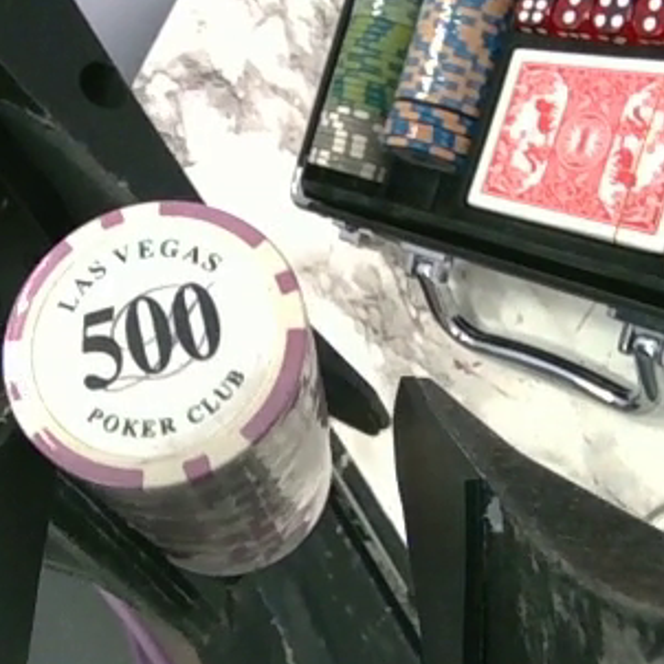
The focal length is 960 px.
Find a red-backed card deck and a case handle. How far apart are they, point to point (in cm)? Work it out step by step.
Red-backed card deck: pixel (599, 126), depth ≈ 34.6 cm
Case handle: pixel (651, 346), depth ≈ 31.1 cm
Difference across the image ≈ 7.7 cm
Depth difference = 34.6 - 31.1 = 3.5 cm
Straight-line distance = √(difference across the image² + depth difference²) = √(7.7² + 3.5²) = 8.5 cm
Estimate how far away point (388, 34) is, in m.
0.418
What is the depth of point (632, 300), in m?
0.316
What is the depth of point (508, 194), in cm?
37.2
